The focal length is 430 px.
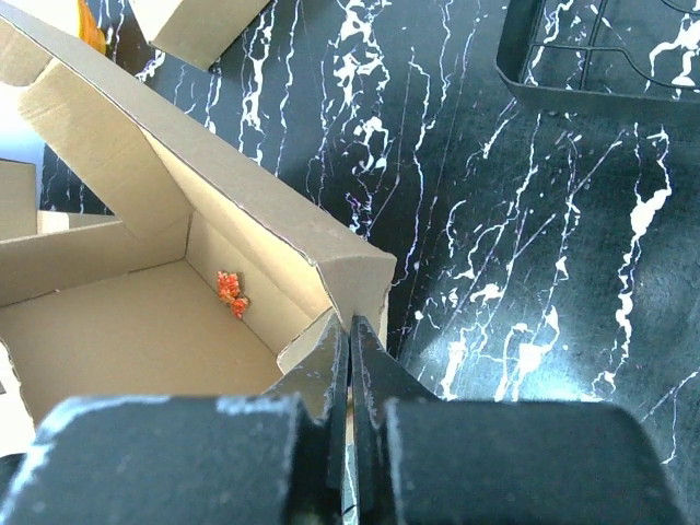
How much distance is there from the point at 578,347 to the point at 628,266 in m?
0.056

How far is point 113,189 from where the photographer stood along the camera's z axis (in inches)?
13.12

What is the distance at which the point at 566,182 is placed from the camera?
0.855 feet

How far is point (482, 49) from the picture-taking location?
28.2 centimetres

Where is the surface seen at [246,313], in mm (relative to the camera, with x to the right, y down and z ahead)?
(-92, 40, 368)

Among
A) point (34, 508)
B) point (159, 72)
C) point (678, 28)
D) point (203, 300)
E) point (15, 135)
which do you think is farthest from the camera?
point (15, 135)

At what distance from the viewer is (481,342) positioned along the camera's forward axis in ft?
0.958

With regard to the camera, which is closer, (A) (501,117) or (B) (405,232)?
(A) (501,117)

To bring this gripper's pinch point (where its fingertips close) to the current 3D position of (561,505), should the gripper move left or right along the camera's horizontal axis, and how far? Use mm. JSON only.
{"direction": "right", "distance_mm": 16}

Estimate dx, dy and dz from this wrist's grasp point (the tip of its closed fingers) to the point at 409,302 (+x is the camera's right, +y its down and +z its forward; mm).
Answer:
(43, 7, 169)

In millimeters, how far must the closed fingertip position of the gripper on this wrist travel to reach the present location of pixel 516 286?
168

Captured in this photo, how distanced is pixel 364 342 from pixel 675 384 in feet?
0.729

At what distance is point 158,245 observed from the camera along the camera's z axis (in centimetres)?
38.9

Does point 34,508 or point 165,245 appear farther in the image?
point 165,245

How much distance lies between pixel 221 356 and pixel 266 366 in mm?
37

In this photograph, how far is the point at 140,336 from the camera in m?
0.322

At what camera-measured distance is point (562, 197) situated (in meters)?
0.262

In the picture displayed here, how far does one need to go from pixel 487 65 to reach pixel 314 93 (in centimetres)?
14.2

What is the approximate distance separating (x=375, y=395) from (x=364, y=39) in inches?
12.53

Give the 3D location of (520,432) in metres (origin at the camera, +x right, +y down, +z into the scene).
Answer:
(0.012, 0.012, 0.032)

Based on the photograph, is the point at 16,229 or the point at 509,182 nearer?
the point at 509,182

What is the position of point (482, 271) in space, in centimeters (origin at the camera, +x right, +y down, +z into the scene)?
(8.7, 0.3, 28.9)

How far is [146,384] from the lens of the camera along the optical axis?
29.1 centimetres

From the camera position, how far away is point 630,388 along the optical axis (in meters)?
0.247

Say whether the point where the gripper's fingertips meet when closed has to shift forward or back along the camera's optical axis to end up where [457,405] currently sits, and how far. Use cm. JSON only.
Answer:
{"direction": "back", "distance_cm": 11.5}

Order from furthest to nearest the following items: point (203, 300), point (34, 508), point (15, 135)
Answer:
point (15, 135) > point (203, 300) > point (34, 508)

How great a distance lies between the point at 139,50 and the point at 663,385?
57.0cm
